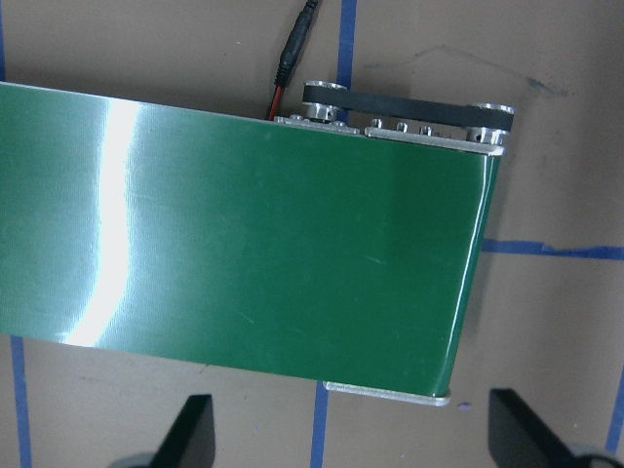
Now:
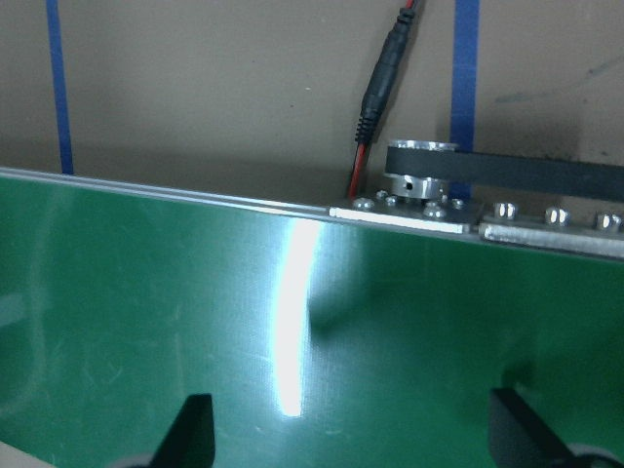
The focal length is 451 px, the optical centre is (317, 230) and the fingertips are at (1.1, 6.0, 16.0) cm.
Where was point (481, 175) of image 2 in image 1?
[362, 105]
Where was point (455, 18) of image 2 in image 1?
[341, 9]
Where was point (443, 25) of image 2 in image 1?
[333, 13]
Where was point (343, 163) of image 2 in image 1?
[263, 98]
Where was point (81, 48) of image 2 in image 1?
out of view
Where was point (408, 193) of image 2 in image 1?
[317, 115]
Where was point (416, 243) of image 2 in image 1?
[331, 138]
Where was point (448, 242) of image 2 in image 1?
[349, 137]
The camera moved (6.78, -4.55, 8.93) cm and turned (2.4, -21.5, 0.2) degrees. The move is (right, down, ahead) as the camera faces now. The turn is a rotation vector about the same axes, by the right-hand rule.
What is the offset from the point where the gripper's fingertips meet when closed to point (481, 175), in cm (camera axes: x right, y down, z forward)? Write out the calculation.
In image 1: (362, 105)
Lens distortion: small
Without the rotation = (362, 105) rotated by (-2.4, 21.5, -0.2) degrees = (547, 111)
Shift in x = 547 - 481 = 66 px
Pixels from centre = 547 - 317 = 230 px
Depth = (focal length * move right - pixels from centre * move ahead) / shift = (451 * 6.78 - 230 * 8.93) / 66 = (3057.78 - 2053.9) / 66 = 1003.88 / 66 = 15.2 cm
Right of the camera = (x - centre x) * depth / focal length = (481 - 317) * 15.2 / 451 = 5.5 cm
Down from the camera = (y - centre y) * depth / focal length = (175 - 230) * 15.2 / 451 = -1.9 cm
Offset = (right, down, depth) - fingertips = (5.5, -1.9, 15.2) - (1.1, 6.0, 16.0) = (4.4, -7.9, -0.8) cm
Between the fingers? no
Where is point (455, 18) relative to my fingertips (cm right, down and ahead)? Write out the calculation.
In image 1: (341, 9)
Lens distortion: small
Without the rotation = (341, 9) rotated by (-2.4, 21.5, -0.2) degrees = (520, 12)
Shift in x = 520 - 455 = 65 px
Pixels from centre = 520 - 317 = 203 px
Depth = (focal length * move right - pixels from centre * move ahead) / shift = (451 * 6.78 - 203 * 8.93) / 65 = (3057.78 - 1812.79) / 65 = 1244.99 / 65 = 19.2 cm
Right of the camera = (x - centre x) * depth / focal length = (455 - 317) * 19.2 / 451 = 5.9 cm
Down from the camera = (y - centre y) * depth / focal length = (18 - 230) * 19.2 / 451 = -9.0 cm
Offset = (right, down, depth) - fingertips = (5.9, -9.0, 19.2) - (1.1, 6.0, 16.0) = (4.8, -15.0, 3.2) cm
Between the fingers? no
